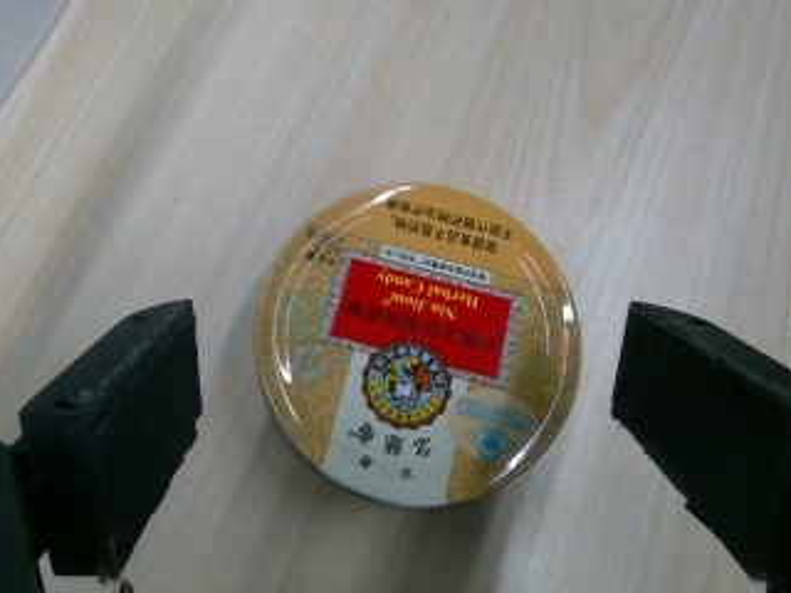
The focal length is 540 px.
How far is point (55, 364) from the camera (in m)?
0.13
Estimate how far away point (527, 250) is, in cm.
12.1
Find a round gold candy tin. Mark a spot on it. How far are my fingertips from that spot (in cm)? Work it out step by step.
Where the fingertips would meet: at (406, 332), depth ~ 11.4 cm
Round gold candy tin: at (416, 339), depth ~ 11.5 cm
Forward = object depth - fingertip depth = 11.5 - 11.4 = 0.1 cm
Right of the fingertips ~ 0.2 cm
Down from the fingertips ~ 0.2 cm
Distance = sqrt(forward**2 + right**2 + down**2) = sqrt(0.1**2 + 0.2**2 + 0.2**2) = 0.3 cm
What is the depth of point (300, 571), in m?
0.12
